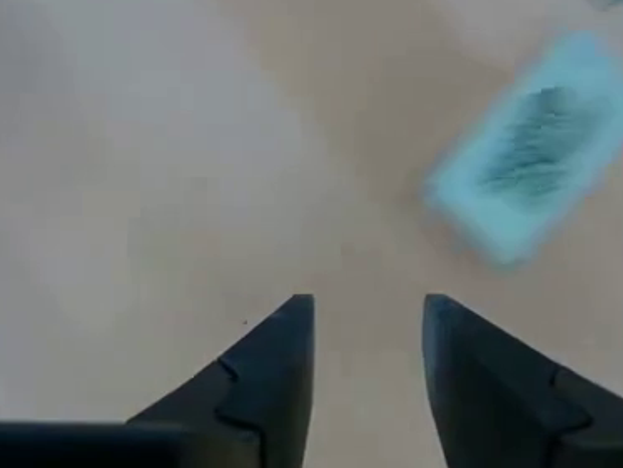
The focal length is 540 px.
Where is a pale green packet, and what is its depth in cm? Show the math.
Pixel: (525, 164)
Edge pixels: (463, 231), (617, 62)
Size in the image = sqrt((617 - 463)**2 + (231 - 62)**2) = 229 px
True size ~ 6.3 cm
Distance = focal length * true size / size in the image = 540 * 6.3 / 229 = 14.9 cm
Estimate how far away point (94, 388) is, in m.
0.167
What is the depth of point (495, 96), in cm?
15.2
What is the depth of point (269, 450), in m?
0.065
